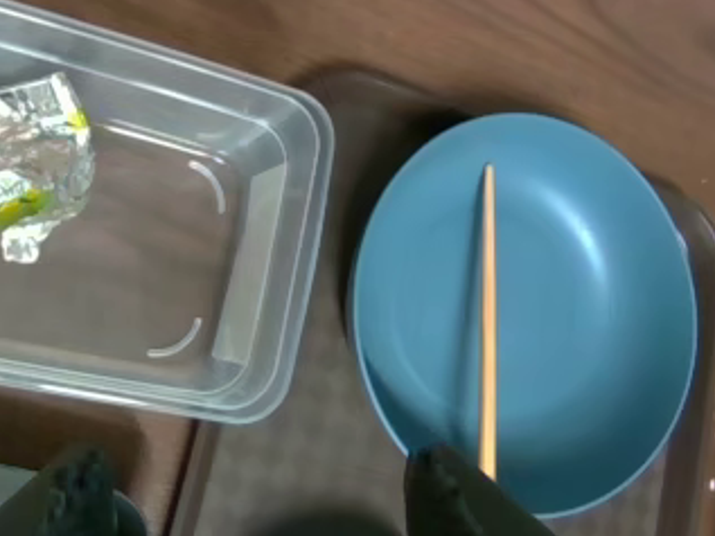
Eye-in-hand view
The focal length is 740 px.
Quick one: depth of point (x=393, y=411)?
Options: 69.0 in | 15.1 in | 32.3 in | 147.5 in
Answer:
15.1 in
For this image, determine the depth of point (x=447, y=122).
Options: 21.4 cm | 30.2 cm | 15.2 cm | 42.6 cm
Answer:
42.6 cm
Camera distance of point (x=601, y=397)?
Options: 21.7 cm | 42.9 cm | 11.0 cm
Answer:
42.9 cm
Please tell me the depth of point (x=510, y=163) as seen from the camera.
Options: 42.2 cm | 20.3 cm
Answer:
42.2 cm
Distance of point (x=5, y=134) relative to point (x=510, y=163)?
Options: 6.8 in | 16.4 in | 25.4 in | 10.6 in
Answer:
10.6 in
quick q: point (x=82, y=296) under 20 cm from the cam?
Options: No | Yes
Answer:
No
